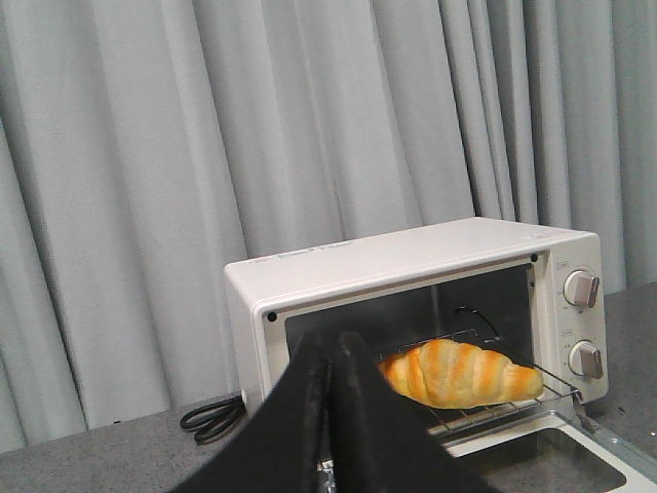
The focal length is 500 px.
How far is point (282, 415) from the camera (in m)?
0.08
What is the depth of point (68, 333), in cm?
65.0
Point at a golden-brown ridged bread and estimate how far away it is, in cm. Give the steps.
Pixel: (443, 374)
Edge pixels: (460, 343), (460, 408)
Apparent size = 408 - 343 = 65 px
Real size ~ 5.7 cm
Depth = focal length * real size / apparent size = 500 * 5.7 / 65 = 43.8 cm
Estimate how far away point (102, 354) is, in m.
0.66
